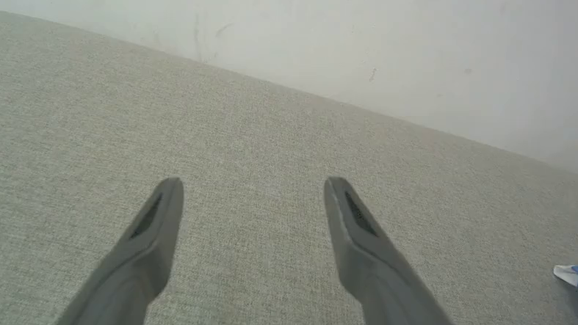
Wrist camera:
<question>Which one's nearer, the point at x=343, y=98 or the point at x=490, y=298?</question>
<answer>the point at x=490, y=298</answer>
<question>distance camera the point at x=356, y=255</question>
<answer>8.1 cm</answer>
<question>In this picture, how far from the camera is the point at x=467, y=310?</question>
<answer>21.8 cm</answer>
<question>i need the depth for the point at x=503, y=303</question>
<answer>23.1 cm</answer>
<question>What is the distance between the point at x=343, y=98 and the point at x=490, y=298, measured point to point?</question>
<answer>37.8 cm</answer>
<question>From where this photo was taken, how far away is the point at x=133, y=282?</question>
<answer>7.3 cm</answer>
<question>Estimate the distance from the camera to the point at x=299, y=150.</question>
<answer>29.3 cm</answer>
